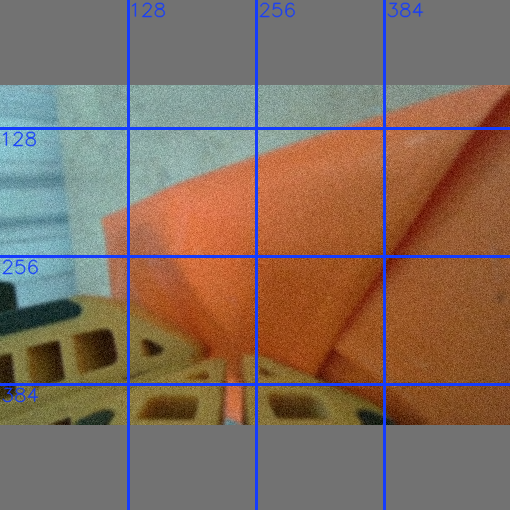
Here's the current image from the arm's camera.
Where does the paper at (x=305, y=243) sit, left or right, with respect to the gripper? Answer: Pretty sure it's right.
